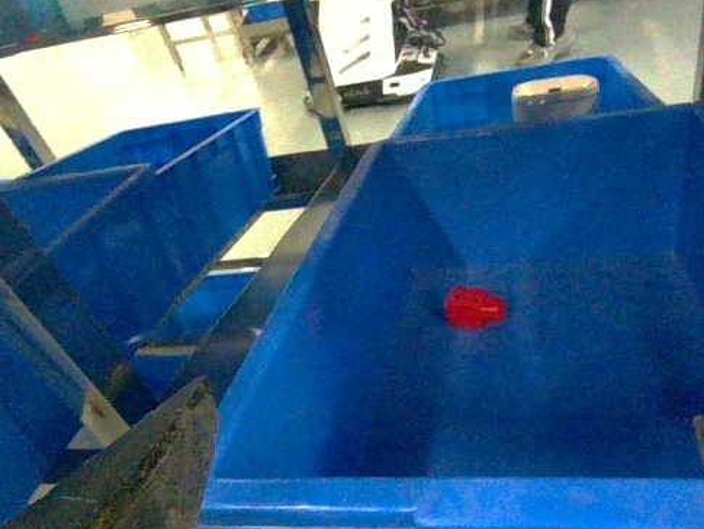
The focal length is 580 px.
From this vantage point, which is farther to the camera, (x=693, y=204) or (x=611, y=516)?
(x=693, y=204)

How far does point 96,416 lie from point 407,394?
0.264 m

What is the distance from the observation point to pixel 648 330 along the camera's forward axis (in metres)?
0.546

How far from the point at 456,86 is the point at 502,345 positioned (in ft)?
1.885

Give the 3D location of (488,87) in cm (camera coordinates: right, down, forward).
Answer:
(23.5, -30.4, 98.7)

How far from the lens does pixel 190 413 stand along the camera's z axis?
8.9 cm

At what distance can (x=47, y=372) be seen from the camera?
0.427m

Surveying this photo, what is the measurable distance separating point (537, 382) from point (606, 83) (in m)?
0.583

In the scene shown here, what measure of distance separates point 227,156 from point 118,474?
0.966 meters

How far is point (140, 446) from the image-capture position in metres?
0.081

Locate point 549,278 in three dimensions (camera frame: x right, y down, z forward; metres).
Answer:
(0.226, 0.016, 0.648)

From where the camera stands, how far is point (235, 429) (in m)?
0.308

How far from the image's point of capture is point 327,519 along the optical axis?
0.248 metres

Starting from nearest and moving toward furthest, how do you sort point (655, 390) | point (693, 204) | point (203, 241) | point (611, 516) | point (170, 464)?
1. point (170, 464)
2. point (611, 516)
3. point (655, 390)
4. point (693, 204)
5. point (203, 241)

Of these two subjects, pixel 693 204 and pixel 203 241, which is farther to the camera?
pixel 203 241

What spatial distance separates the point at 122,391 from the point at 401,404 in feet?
0.785

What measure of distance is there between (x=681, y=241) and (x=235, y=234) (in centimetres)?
69.9

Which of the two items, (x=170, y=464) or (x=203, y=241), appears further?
(x=203, y=241)

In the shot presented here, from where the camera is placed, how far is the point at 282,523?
25.9 cm

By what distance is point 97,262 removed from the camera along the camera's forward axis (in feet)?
2.146

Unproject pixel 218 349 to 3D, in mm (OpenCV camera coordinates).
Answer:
(-138, 89, 620)

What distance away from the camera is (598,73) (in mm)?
913

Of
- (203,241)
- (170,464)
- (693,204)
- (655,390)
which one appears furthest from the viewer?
(203,241)
